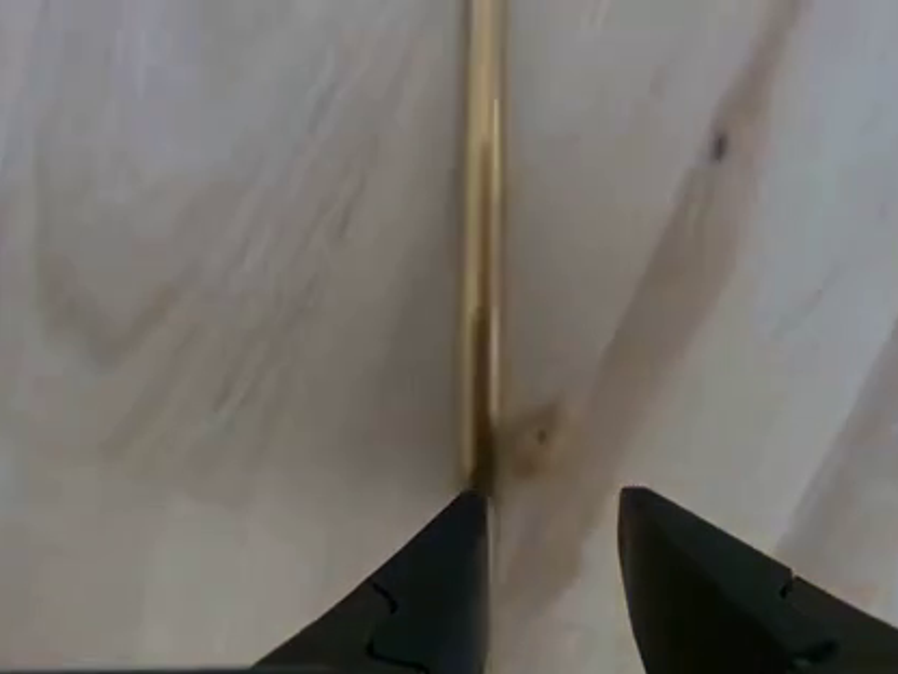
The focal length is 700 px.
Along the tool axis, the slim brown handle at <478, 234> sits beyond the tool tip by 1.4 centimeters.
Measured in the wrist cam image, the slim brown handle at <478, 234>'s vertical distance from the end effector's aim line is 4.1 centimeters up.
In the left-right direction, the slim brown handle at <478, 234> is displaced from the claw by 1.1 centimeters to the left.
